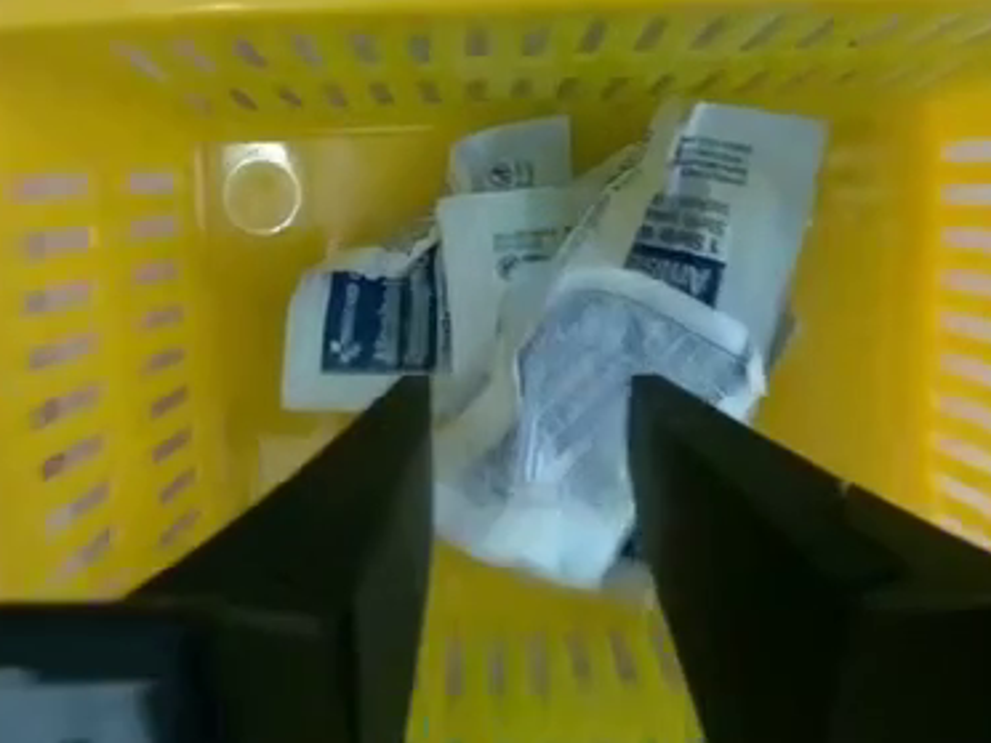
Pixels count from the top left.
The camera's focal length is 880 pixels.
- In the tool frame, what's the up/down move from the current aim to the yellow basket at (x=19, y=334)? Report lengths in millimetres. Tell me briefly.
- About 12 millimeters up.
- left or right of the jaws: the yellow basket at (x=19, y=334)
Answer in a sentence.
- I'd say left.
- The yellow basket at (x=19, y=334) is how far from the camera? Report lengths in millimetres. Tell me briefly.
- Looks like 107 millimeters.
